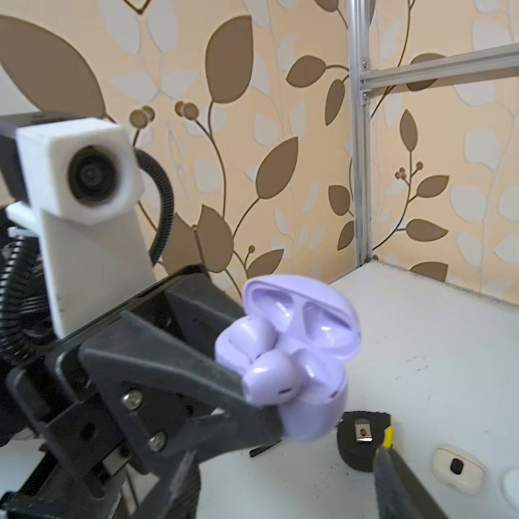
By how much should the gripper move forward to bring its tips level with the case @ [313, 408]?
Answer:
0.6 inches
